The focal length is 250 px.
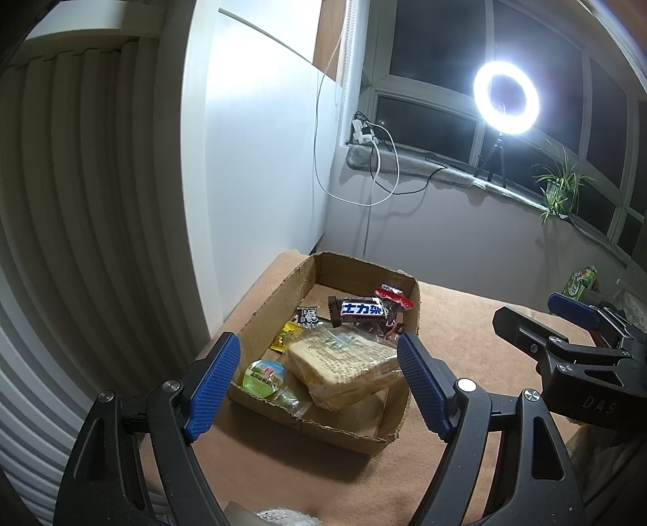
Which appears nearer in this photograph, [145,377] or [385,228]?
[145,377]

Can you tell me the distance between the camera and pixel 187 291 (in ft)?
0.832

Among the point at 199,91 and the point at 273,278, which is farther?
the point at 273,278

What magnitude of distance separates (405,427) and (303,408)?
0.112 m

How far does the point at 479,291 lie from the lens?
0.827 meters

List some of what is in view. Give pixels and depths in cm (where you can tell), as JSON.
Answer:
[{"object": "wrapped yellow cake", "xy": [344, 364], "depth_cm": 19.5}, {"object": "shallow cardboard box", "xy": [279, 291], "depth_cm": 30.0}, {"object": "green packet", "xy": [580, 281]}, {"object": "yellow sachet", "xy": [288, 336], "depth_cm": 29.1}, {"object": "green jelly cup", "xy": [263, 376], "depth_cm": 22.9}]

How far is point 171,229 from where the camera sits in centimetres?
21.3

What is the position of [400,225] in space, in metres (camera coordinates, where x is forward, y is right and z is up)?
(0.811, 0.277, 0.146)

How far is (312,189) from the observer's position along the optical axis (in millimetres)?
620

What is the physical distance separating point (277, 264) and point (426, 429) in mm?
370

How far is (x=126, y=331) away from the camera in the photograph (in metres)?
0.273

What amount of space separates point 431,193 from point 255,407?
77.6 centimetres

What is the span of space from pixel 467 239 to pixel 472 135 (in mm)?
909

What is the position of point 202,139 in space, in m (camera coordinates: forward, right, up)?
(0.192, -0.109, 0.120)

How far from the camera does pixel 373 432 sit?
0.205 m

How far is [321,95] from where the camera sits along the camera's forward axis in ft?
1.550

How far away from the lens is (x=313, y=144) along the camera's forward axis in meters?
0.527

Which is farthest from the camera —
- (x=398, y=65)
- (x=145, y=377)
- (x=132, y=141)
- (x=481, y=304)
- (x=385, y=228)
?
(x=398, y=65)
